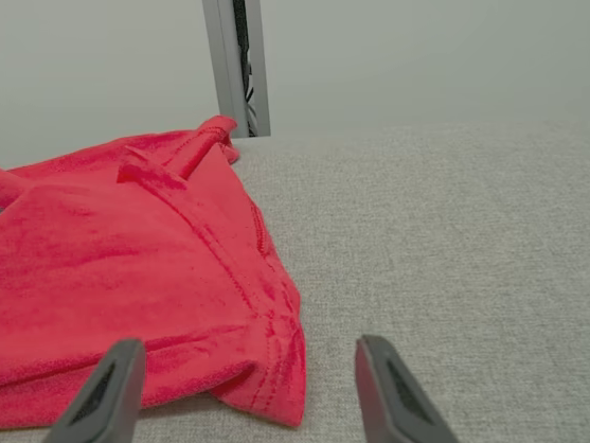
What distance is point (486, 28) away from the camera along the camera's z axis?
66.7 centimetres

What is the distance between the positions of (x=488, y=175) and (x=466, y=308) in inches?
5.28

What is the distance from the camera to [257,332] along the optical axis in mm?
182

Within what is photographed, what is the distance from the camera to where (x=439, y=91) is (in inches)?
27.72

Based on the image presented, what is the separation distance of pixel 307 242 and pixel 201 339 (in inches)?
3.85

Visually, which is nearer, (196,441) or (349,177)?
(196,441)

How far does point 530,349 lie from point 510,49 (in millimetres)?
561

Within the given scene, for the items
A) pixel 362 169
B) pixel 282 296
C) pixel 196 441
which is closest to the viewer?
pixel 196 441

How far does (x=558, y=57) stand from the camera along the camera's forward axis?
67.9cm

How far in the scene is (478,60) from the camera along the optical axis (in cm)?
68.6

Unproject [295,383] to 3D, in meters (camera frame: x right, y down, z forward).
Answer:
(0.000, 0.054, 0.172)

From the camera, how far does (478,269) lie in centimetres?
24.4

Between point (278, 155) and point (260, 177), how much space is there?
41mm

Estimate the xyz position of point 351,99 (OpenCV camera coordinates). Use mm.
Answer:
(70, -154, 712)

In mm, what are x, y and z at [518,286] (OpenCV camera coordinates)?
(96, 29, 234)

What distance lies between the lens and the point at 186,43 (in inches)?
26.46

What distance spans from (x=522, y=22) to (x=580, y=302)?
53.0cm

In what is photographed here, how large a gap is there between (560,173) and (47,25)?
60.0 cm

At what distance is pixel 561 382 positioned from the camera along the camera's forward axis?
18.7 cm

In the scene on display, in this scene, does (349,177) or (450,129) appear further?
(450,129)

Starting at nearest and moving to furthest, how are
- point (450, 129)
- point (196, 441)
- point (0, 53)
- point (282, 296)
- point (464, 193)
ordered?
1. point (196, 441)
2. point (282, 296)
3. point (464, 193)
4. point (450, 129)
5. point (0, 53)

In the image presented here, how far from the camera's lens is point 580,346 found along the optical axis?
7.97 inches

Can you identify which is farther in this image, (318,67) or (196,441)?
(318,67)
